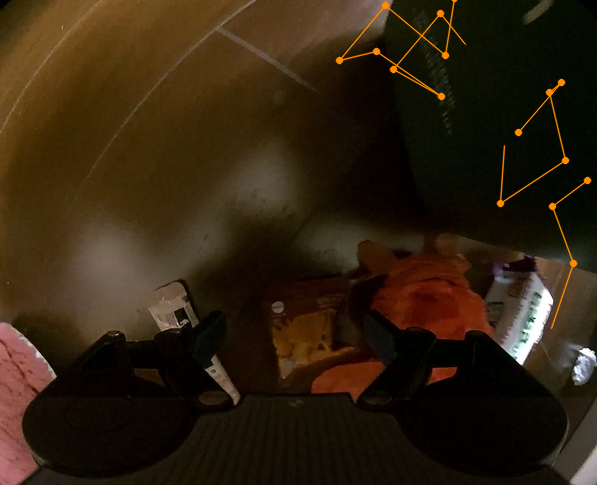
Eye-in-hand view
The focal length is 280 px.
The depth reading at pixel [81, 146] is 12.9 centimeters.
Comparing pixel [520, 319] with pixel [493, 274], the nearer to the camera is pixel [520, 319].
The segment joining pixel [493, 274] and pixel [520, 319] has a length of 5.1 centimeters.
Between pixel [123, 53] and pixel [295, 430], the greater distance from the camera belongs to pixel [123, 53].
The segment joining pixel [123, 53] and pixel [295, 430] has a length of 22.1 centimeters.
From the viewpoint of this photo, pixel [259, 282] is 16.2 centimeters away.
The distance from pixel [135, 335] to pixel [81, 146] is 12.9 centimeters.
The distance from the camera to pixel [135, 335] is 15.2 centimeters.
